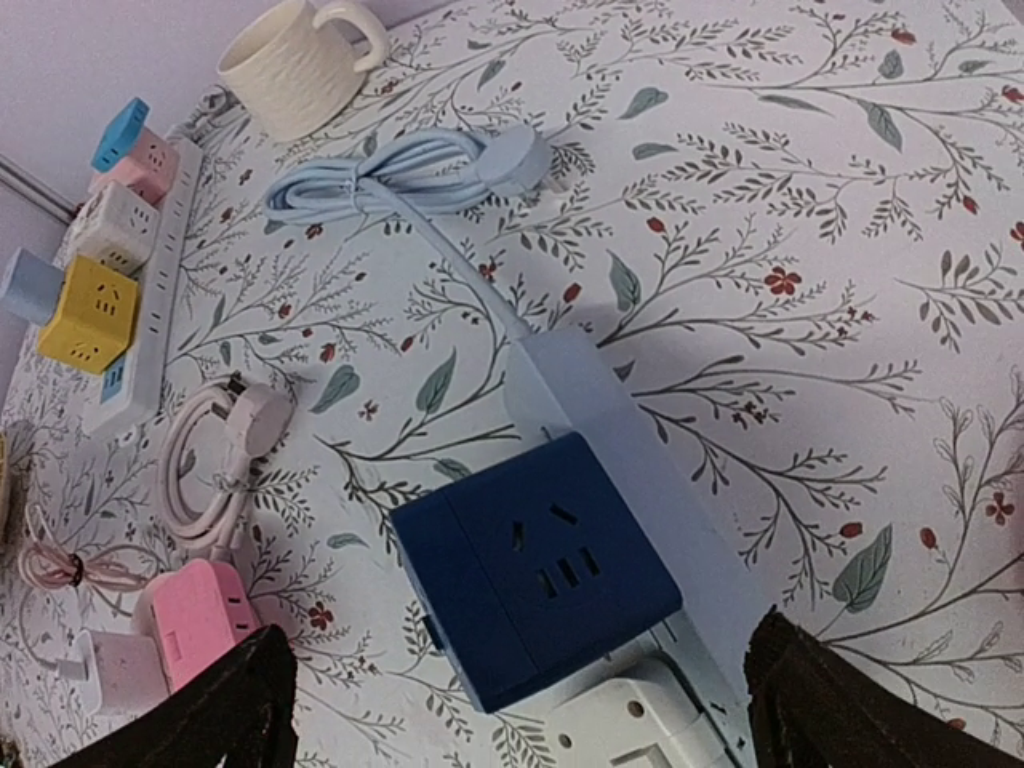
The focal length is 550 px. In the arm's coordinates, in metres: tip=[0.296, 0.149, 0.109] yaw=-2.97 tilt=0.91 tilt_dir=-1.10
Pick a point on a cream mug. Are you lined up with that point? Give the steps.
Cream mug: at (290, 68)
Spot straight below the gripper: (566, 648)
Gap right in the image ≈ -0.182 m
Gap up in the image ≈ 0.351 m
Image right, in the arm's axes = (cos(yaw), sin(yaw)) = (cos(-2.97), sin(-2.97)) = (-0.985, -0.171)
Image up, in the arm's axes = (-sin(yaw), cos(yaw)) = (0.171, -0.985)
Move = gap right × image right + gap up × image up = -0.182 × (-0.985, -0.171) + 0.351 × (0.171, -0.985) = (0.239, -0.315) m
Target = tip + move = (0.296, 0.149) + (0.239, -0.315) = (0.535, -0.166) m
Distance to move = √(0.239² + (-0.315)²) = 0.395 m
Lined up (within 0.02 m)? 0.395 ≥ 0.02, so no
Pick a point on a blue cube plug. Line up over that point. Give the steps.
Blue cube plug: at (535, 568)
Spot straight below the gripper: (566, 648)
Gap right in the image ≈ -0.008 m
Gap up in the image ≈ 0.020 m
Image right, in the arm's axes = (cos(yaw), sin(yaw)) = (cos(-2.97), sin(-2.97)) = (-0.985, -0.171)
Image up, in the arm's axes = (-sin(yaw), cos(yaw)) = (0.171, -0.985)
Move = gap right × image right + gap up × image up = -0.008 × (-0.985, -0.171) + 0.020 × (0.171, -0.985) = (0.011, -0.018) m
Target = tip + move = (0.296, 0.149) + (0.011, -0.018) = (0.307, 0.131) m
Distance to move = √(0.011² + (-0.018)²) = 0.021 m
Already lined up (within 0.02 m)? 0.021 ≥ 0.02, so no
